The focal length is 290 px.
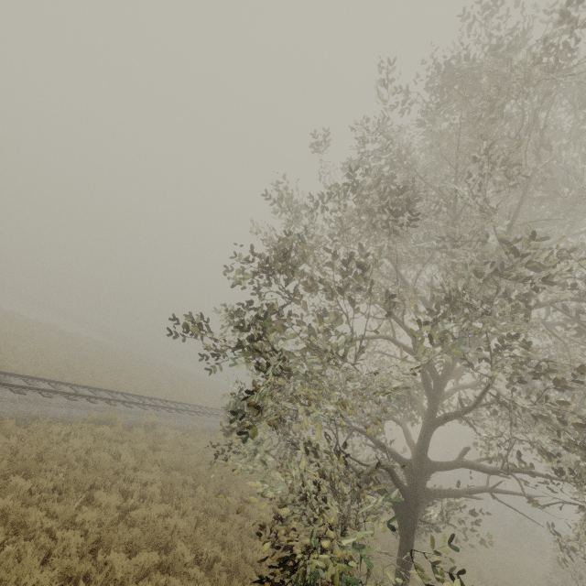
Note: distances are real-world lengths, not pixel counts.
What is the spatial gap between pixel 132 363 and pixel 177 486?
88.4ft

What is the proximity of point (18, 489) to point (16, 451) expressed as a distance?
2.28 m

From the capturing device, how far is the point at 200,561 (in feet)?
25.8

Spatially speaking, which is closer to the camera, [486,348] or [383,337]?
[486,348]

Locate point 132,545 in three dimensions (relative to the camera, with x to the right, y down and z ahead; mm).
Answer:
(-4023, 6316, 7336)

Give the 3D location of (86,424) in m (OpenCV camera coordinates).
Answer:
(-8.48, 5.40, 12.04)

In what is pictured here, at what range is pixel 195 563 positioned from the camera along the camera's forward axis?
777 centimetres

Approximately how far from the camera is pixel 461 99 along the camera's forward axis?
287 inches

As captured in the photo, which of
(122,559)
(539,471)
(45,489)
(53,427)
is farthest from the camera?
(539,471)

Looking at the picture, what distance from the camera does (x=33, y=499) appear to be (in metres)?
7.01

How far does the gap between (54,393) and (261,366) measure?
12.9 meters

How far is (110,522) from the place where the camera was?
7348mm

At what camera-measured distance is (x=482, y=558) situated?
59.0ft

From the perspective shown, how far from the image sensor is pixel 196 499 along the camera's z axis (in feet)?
33.6

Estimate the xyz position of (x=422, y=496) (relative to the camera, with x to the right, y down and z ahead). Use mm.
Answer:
(3766, 5921, 8516)

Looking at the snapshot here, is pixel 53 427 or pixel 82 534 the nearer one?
pixel 82 534

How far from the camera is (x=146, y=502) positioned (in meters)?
9.14

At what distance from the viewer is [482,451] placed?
8.11 metres

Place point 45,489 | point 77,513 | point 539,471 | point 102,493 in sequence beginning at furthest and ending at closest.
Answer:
point 539,471 → point 102,493 → point 45,489 → point 77,513

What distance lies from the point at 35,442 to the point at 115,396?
8386 mm

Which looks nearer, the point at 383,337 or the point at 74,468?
the point at 383,337

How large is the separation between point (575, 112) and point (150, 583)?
15039mm
